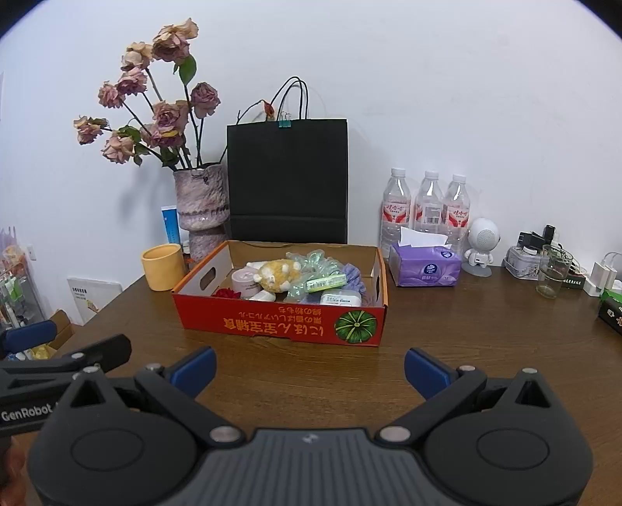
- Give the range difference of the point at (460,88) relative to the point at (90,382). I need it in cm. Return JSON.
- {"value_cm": 42.8}
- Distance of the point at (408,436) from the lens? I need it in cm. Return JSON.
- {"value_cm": 5.4}
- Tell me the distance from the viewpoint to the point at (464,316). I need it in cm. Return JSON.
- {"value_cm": 47.1}
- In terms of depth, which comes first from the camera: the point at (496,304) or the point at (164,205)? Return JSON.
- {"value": "point at (496,304)"}
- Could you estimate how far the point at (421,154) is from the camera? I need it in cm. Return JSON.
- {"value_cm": 59.0}
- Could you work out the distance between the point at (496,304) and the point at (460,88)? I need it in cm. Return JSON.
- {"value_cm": 49.2}
